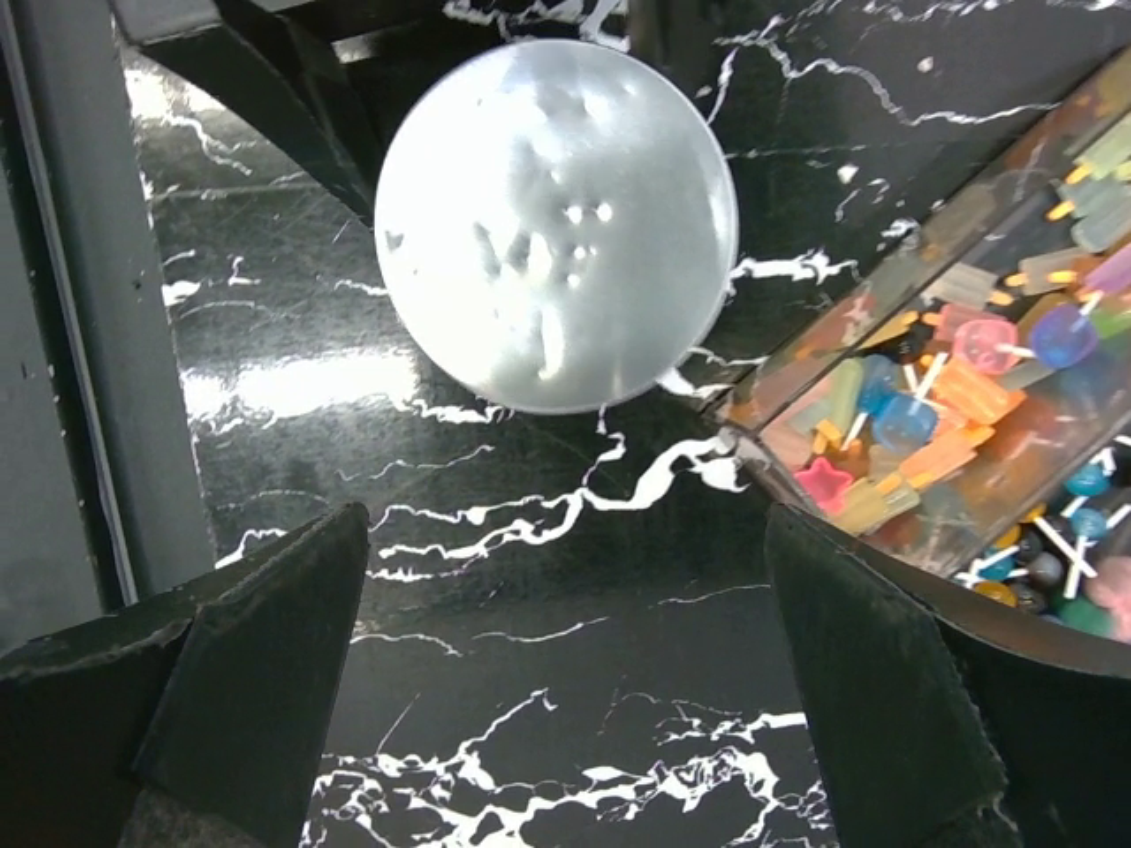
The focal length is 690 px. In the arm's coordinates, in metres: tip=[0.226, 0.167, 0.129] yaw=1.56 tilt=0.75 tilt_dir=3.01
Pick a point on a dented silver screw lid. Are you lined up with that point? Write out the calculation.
Dented silver screw lid: at (555, 216)
Going straight down, the gripper lands at: (533, 441)
Gap right in the image ≈ 0.000 m
Gap up in the image ≈ 0.067 m
Image right, in the arm's axes = (cos(yaw), sin(yaw)) = (cos(1.56), sin(1.56)) = (0.011, 1.000)
Image up, in the arm's axes = (-sin(yaw), cos(yaw)) = (-1.000, 0.011)
Move = gap right * image right + gap up * image up = 0.000 * (0.011, 1.000) + 0.067 * (-1.000, 0.011) = (-0.067, 0.001) m
New position = tip + move = (0.226, 0.167) + (-0.067, 0.001) = (0.159, 0.168) m
Distance to move = sqrt((-0.067)^2 + 0.001^2) = 0.067 m
Lined up (within 0.02 m)? 0.067 >= 0.02, so no
